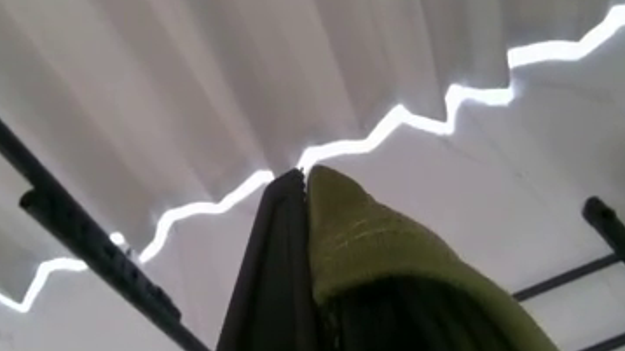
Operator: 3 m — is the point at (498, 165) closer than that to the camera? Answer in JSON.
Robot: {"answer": true}
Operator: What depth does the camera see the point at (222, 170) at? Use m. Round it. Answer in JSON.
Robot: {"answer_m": 1.4}
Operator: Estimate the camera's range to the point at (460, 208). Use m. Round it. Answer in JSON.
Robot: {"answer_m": 1.3}
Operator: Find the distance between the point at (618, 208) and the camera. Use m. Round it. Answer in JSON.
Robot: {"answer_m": 1.2}
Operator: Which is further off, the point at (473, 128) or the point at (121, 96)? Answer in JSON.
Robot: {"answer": "point at (473, 128)"}
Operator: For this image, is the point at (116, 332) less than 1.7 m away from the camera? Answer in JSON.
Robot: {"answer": true}
